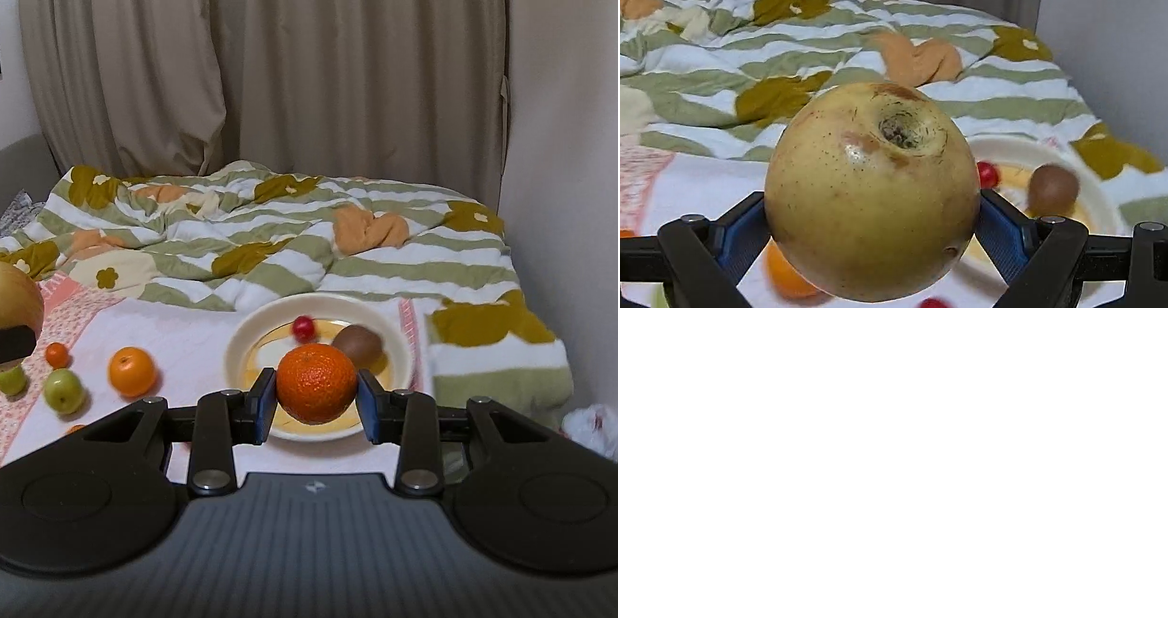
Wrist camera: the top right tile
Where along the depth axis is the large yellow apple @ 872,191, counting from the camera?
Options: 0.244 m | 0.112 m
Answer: 0.112 m
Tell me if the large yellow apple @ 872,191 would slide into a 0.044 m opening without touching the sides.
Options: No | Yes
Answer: No
